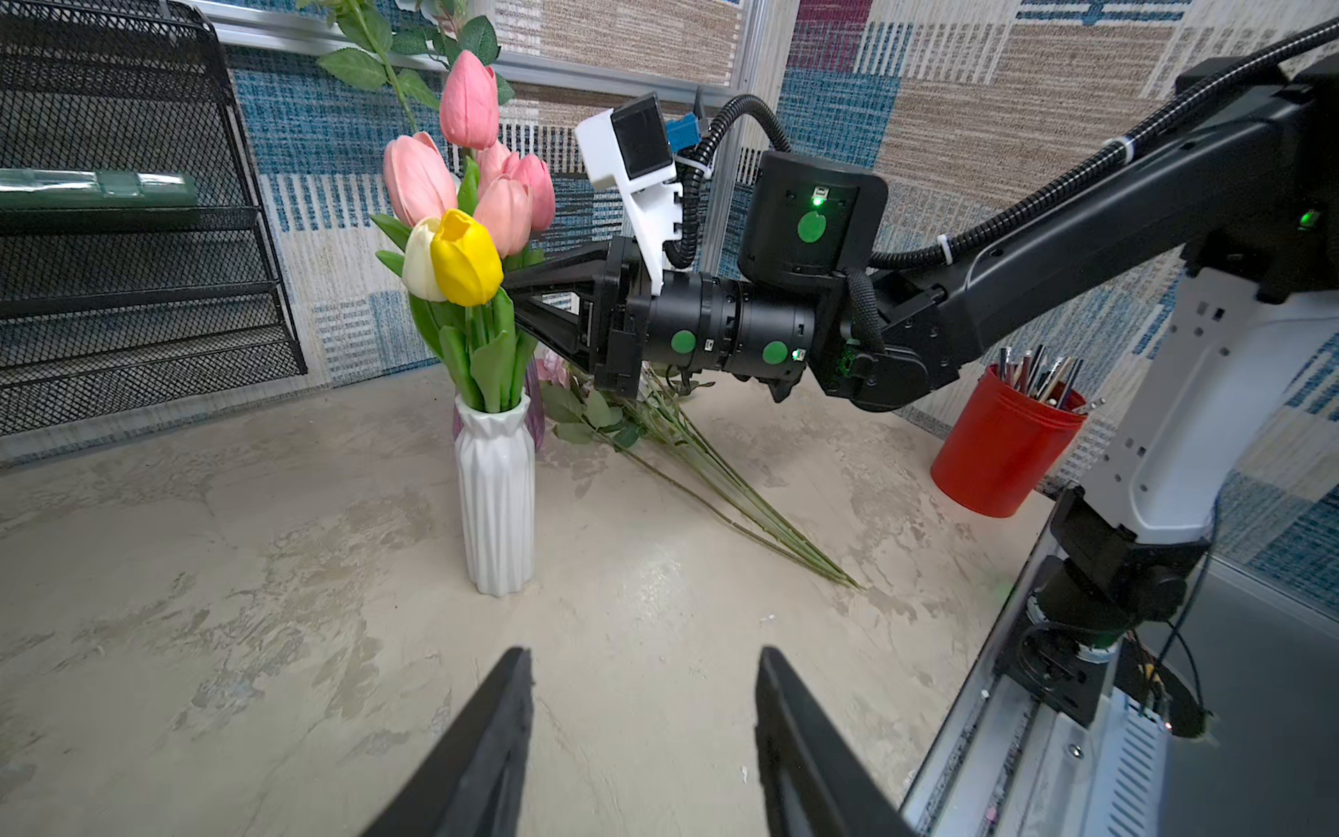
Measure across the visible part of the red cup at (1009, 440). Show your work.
Physical span ≈ 15.0 cm
Endpoints: (971, 509), (1032, 400)
Span in the image = √((1032 − 971)² + (509 − 400)²) = 125 px
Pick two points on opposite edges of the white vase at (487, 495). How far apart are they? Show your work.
Physical span ≈ 5.4 cm
Endpoints: (461, 497), (534, 494)
Span in the image = √((534 − 461)² + (497 − 494)²) = 73 px
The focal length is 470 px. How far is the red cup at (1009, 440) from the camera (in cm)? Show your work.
Depth = focal length × physical span ÷ span in the image = 470 × 15.0 ÷ 125 = 56.4 cm
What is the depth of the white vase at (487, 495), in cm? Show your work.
Depth = focal length × physical span ÷ span in the image = 470 × 5.4 ÷ 73 = 34.8 cm
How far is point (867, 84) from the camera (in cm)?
74.7
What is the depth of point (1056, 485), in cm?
67.2
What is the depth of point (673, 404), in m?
0.681
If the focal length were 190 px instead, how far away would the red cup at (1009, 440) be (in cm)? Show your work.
Depth = focal length × physical span ÷ span in the image = 190 × 15.0 ÷ 125 = 22.8 cm
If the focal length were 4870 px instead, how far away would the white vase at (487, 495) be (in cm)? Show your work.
Depth = focal length × physical span ÷ span in the image = 4870 × 5.4 ÷ 73 = 360.2 cm
